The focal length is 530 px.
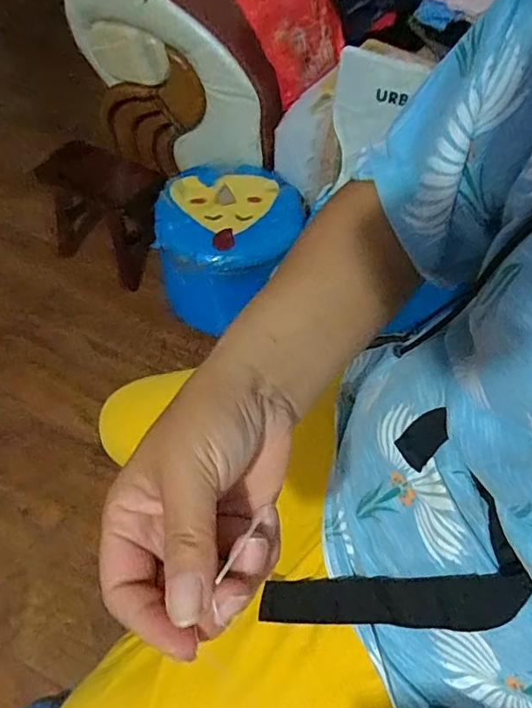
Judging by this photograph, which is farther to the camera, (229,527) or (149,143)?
(149,143)

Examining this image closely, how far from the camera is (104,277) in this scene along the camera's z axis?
1314mm

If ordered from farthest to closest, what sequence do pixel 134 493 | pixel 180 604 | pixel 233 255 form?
pixel 233 255 > pixel 134 493 > pixel 180 604

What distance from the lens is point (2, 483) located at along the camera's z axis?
1.084 m

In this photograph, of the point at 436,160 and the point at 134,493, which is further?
the point at 436,160

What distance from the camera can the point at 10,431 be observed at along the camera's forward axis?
1.147 m

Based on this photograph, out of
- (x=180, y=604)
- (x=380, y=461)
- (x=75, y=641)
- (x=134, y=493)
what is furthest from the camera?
(x=75, y=641)

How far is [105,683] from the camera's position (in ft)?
1.467

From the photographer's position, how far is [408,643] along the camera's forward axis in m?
0.359

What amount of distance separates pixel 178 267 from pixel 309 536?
0.717 m

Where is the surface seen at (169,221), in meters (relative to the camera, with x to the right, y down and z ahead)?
(-0.194, -0.266, 1.099)

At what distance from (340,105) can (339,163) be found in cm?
11.5

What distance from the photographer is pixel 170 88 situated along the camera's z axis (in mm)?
1193

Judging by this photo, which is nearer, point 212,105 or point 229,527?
point 229,527

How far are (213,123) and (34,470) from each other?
82.4 centimetres

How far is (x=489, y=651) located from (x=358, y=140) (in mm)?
870

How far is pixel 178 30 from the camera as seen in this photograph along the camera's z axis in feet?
3.598

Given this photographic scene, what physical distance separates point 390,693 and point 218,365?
0.288 metres

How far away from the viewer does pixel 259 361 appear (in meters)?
0.262

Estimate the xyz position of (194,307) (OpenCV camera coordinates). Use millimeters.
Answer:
(-150, -97, 1141)

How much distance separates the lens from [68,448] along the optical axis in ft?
3.714

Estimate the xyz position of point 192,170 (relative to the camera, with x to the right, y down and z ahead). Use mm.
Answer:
(-159, -402, 1203)

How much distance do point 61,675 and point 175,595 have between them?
873mm
